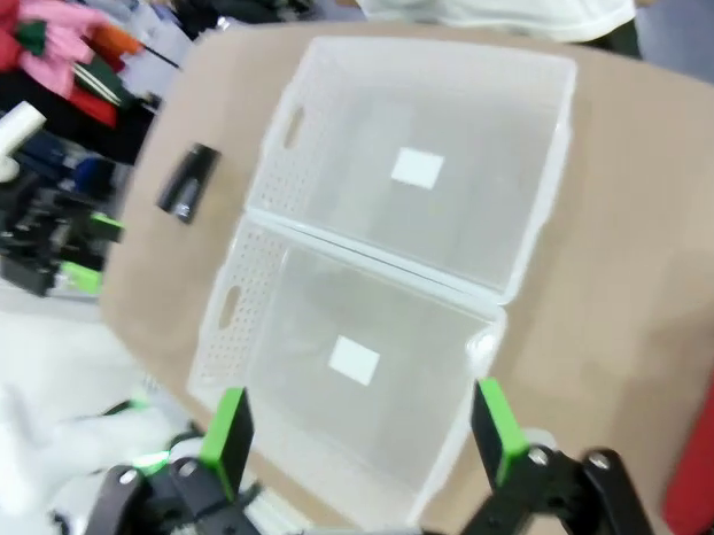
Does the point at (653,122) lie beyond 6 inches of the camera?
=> Yes
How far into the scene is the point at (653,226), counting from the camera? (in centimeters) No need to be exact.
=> 29
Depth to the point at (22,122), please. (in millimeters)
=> 274
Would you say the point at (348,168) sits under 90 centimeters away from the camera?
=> Yes
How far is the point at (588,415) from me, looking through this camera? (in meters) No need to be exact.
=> 0.30
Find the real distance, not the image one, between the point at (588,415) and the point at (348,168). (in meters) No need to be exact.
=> 0.35
